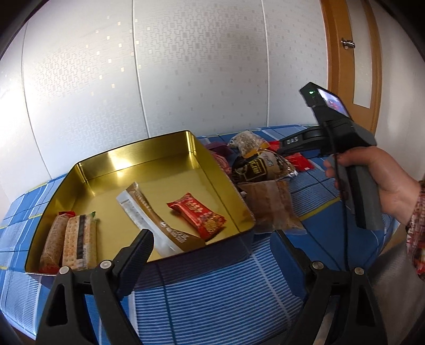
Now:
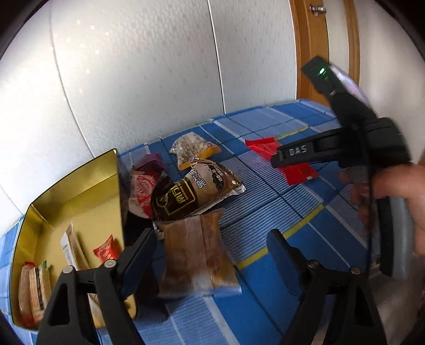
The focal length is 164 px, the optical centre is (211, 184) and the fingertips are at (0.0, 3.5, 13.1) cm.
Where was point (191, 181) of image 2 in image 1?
[263, 160]
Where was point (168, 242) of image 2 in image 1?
[254, 194]
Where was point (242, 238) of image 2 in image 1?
[299, 203]
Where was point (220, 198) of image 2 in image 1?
[281, 176]
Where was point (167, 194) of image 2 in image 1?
[246, 165]
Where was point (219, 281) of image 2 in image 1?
[291, 224]
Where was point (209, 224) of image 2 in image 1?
[282, 186]
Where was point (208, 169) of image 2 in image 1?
[273, 155]
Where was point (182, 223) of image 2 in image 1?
[263, 183]
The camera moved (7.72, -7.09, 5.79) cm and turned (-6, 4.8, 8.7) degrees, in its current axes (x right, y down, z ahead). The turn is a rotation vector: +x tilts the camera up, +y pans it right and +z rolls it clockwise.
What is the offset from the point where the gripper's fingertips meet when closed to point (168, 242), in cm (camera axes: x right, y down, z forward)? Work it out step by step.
Match in image 1: (254, 194)
Lens distortion: too large to triangulate
Depth ≈ 14.4 cm
Right of the camera ≈ -4.1 cm
Down from the camera ≈ 5.5 cm
From the fingertips = (right, down, depth) - fingertips = (-4.1, 5.5, 14.4) - (0.0, 3.5, 13.1) = (-4.1, 2.0, 1.3) cm
Between the fingers? no
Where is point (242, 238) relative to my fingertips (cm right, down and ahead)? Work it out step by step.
Match in image 1: (299, 203)
Lens distortion: noticeable, but triangulation still works here
Without the rotation = (299, 203) rotated by (6, -4.8, -8.7) degrees = (282, 173)
Shift in y = 173 - 238 = -65 px
Pixels from centre = 173 - 184 = -11 px
Depth = (focal length * move down - pixels from centre * move ahead) / shift = (164 * (-7.09) - (-11) * 5.79) / (-65) = (-1162.76 - (-63.69)) / (-65) = -1099.07 / (-65) = 16.9 cm
Right of the camera ≈ 3.4 cm
Down from the camera ≈ 5.9 cm
From the fingertips = (right, down, depth) - fingertips = (3.4, 5.9, 16.9) - (0.0, 3.5, 13.1) = (3.4, 2.4, 3.8) cm
Between the fingers? no
